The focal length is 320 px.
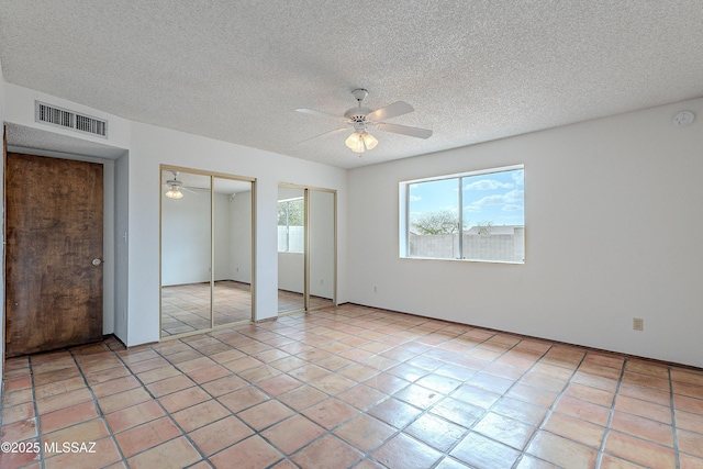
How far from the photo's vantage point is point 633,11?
6.24 feet

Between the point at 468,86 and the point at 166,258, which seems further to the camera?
the point at 166,258

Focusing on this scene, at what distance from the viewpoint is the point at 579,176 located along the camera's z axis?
374cm

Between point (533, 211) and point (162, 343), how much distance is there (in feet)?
15.9

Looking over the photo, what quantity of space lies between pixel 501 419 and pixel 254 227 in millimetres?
3850

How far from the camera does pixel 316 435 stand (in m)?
2.10

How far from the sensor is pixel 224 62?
8.04 ft

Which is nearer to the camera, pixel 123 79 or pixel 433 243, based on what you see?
pixel 123 79

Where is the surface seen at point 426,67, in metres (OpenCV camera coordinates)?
(0.59, -1.30, 2.52)

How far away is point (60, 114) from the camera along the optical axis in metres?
3.09

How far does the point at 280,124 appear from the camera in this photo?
3787mm

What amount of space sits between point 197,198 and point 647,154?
5.27 m

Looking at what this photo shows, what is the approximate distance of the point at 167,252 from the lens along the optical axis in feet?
13.8

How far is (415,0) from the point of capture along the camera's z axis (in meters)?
1.81

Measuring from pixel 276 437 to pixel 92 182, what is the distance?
12.6ft

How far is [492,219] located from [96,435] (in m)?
4.62

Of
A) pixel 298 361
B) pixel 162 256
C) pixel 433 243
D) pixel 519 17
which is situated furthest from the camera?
pixel 433 243

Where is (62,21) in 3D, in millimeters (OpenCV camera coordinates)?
(-1785, -1314, 1994)

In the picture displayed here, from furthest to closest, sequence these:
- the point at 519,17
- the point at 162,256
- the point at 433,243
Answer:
the point at 433,243, the point at 162,256, the point at 519,17

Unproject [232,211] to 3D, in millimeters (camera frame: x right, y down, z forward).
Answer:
(-1769, -342, 4801)

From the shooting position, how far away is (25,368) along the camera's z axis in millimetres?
3148

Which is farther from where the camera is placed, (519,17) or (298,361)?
(298,361)

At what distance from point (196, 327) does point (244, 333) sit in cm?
66
